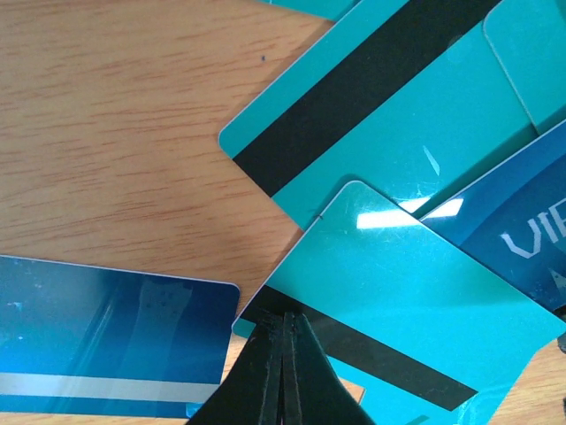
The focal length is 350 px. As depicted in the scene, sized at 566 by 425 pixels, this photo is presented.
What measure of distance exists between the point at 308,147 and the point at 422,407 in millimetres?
102

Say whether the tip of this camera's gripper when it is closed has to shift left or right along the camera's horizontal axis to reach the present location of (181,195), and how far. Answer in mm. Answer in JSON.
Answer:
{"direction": "left", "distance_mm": 23}

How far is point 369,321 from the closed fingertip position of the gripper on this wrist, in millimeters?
25

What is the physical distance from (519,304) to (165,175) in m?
0.105

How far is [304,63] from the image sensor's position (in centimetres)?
6.8

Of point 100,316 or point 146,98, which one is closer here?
point 146,98

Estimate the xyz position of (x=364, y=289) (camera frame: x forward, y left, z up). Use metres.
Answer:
(0.093, -0.023, -0.021)

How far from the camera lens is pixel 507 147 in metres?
0.079

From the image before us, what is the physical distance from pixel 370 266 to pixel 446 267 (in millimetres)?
21

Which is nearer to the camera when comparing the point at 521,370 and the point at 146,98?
the point at 146,98

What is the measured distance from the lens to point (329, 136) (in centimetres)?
7.4

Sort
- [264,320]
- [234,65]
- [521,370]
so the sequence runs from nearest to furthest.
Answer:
[234,65] → [264,320] → [521,370]

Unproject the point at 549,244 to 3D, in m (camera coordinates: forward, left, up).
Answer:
(0.092, -0.072, -0.009)

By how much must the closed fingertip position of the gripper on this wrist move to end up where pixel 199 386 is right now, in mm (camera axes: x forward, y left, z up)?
(9, 25, -19)

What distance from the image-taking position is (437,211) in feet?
0.278

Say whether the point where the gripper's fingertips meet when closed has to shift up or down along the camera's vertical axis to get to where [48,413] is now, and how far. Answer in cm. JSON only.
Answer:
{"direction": "down", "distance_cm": 2.6}

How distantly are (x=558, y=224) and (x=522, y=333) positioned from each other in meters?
0.039

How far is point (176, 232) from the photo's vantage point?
81mm

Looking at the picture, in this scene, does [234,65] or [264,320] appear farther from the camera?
[264,320]

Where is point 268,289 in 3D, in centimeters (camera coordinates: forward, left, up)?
(9.0, 0.3, -2.1)

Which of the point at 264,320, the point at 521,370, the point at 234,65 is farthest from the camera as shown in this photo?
the point at 521,370

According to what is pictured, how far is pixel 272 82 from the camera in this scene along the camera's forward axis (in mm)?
69

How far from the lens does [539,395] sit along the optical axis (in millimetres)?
125

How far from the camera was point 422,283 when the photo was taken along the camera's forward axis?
94 mm

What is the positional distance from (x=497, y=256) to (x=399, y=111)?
5.1 centimetres

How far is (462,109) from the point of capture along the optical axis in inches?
2.92

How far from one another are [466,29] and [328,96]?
0.098ft
